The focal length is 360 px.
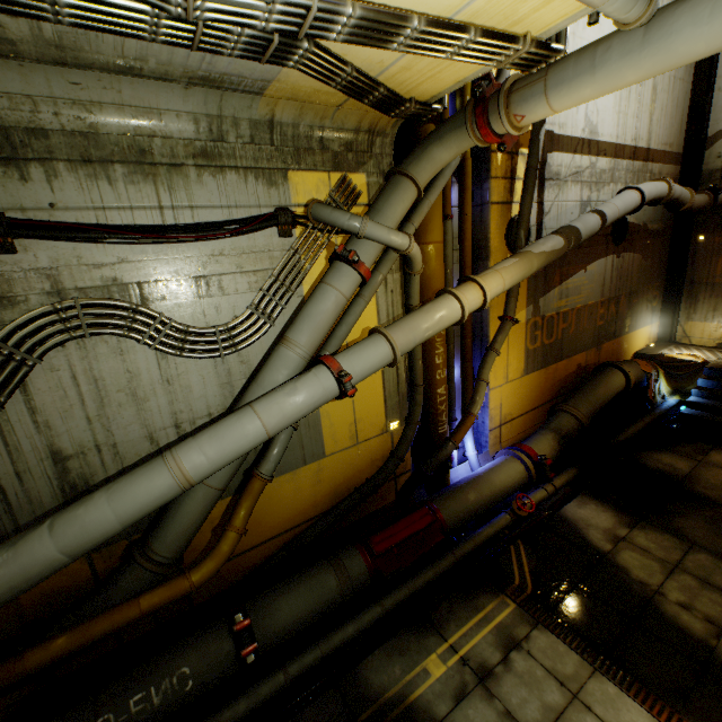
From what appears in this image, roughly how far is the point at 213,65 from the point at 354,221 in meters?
2.14

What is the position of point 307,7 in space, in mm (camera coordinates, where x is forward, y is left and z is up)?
(2637, 391, 2583)

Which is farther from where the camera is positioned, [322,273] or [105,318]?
[322,273]

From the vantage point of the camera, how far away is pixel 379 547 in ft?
18.8

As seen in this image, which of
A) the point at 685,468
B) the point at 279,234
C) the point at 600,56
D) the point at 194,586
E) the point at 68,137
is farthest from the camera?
the point at 685,468

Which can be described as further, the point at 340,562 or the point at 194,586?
the point at 340,562

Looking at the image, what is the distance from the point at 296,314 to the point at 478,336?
4.63 m

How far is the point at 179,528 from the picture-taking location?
4387mm

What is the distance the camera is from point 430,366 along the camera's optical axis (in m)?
6.93

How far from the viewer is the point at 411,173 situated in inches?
204

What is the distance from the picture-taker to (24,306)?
379cm

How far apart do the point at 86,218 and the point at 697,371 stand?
15188 mm

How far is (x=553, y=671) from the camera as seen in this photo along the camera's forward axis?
4.55 meters

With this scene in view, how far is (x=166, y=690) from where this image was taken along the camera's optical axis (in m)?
4.17

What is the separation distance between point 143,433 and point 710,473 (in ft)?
36.1

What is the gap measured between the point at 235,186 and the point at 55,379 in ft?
10.2

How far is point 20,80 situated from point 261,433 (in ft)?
13.4

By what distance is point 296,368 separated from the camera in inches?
190

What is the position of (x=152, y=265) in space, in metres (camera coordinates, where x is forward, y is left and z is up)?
(4.35, 2.51, 1.15)

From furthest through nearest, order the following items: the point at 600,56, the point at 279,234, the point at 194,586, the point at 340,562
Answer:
1. the point at 340,562
2. the point at 279,234
3. the point at 194,586
4. the point at 600,56

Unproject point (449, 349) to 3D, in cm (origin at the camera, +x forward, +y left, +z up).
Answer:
(750, -184, 25)

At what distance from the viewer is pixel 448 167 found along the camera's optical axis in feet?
19.7
